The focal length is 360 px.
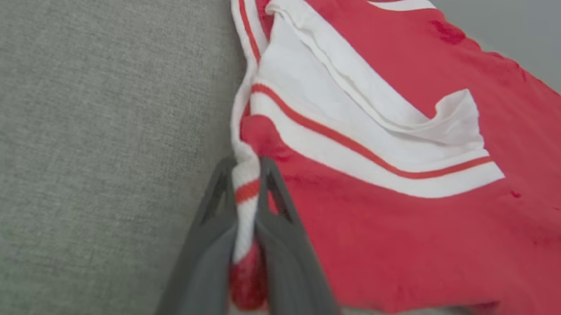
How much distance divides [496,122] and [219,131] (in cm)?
21.0

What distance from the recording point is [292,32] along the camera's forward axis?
183mm

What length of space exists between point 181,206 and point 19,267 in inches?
2.01

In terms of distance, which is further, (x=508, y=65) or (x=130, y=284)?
(x=508, y=65)

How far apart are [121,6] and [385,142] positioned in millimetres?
141

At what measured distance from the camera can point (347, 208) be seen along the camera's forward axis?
155mm

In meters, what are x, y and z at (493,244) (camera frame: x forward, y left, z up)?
(0.187, -0.107, -0.044)

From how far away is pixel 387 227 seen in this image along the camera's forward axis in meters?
0.160

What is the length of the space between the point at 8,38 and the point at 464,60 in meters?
0.300

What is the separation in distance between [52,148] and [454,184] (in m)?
0.184

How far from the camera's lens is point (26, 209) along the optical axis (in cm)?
10.4

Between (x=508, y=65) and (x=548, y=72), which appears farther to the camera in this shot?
(x=548, y=72)

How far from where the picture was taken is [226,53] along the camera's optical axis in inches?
6.77

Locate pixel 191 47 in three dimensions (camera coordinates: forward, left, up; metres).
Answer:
(0.164, 0.042, 0.052)

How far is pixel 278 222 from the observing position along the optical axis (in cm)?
8.0

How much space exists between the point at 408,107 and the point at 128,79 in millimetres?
146

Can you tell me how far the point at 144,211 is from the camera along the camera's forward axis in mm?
120

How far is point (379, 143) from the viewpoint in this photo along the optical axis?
0.578 ft

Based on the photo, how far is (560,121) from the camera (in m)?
0.316

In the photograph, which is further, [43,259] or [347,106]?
[347,106]

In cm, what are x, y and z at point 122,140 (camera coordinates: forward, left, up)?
(12.8, 5.8, 0.6)

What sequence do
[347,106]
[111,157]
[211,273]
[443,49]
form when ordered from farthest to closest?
1. [443,49]
2. [347,106]
3. [111,157]
4. [211,273]

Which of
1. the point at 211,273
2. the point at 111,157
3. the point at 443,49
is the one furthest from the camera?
the point at 443,49
